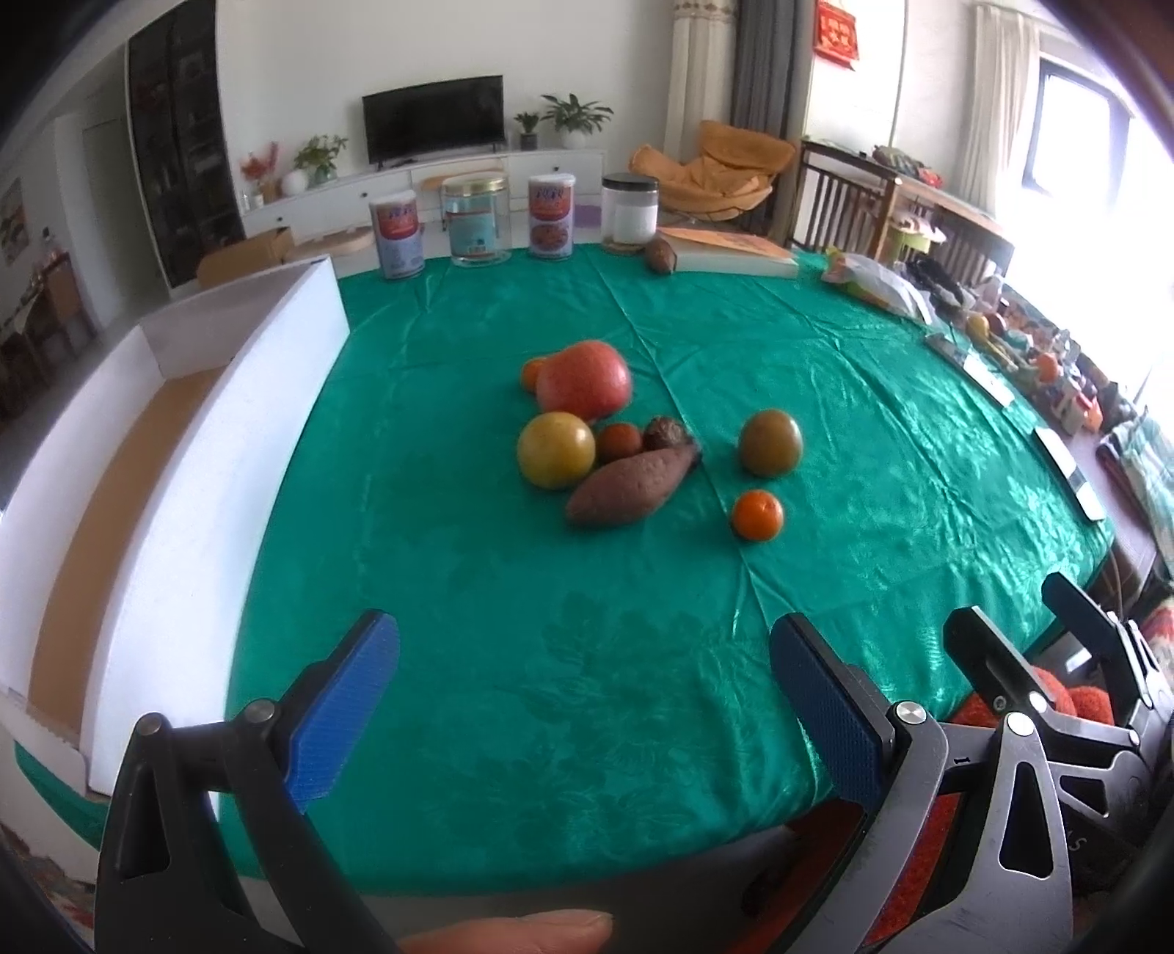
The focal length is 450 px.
Query: The camera defines the axes x right, y down, z forward. What's the position of the sweet potato relative to it in centimeters?
Result: (3.0, 0.1, 26.1)
Query: Along the camera axes (x right, y down, z forward), how far is the book from the camera in each direction? Give signed values in centimeters.
Result: (21.2, -33.9, 56.7)
